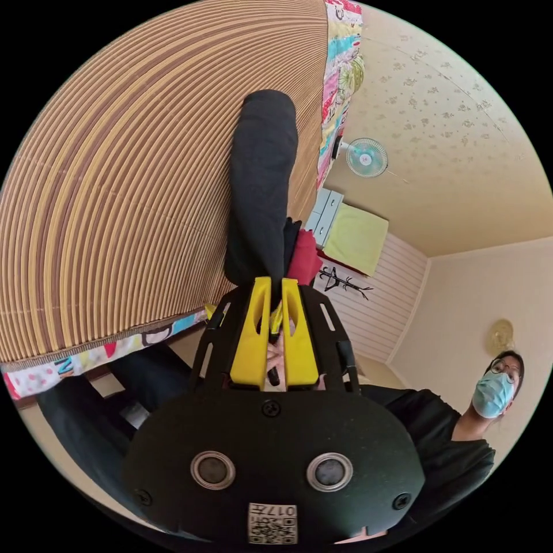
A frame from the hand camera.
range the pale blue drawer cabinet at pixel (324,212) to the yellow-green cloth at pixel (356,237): 636 mm.
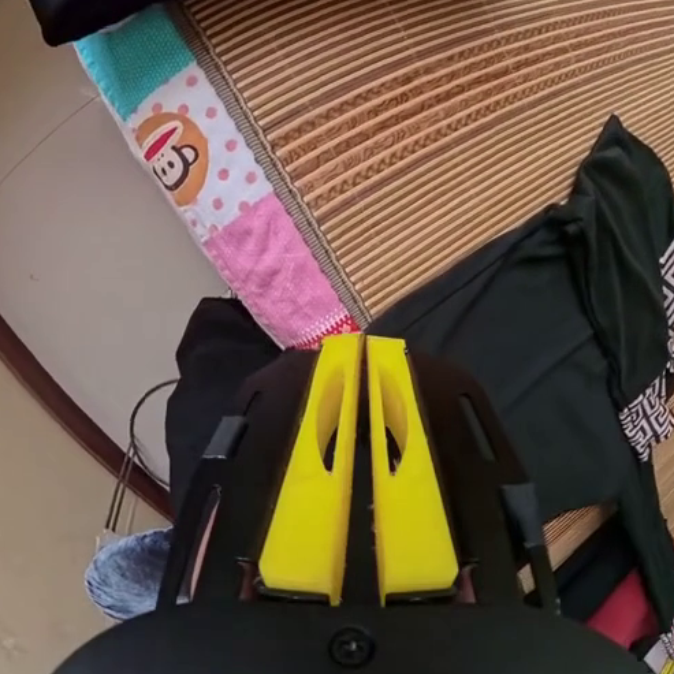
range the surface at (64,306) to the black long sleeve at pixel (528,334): 1025 mm.
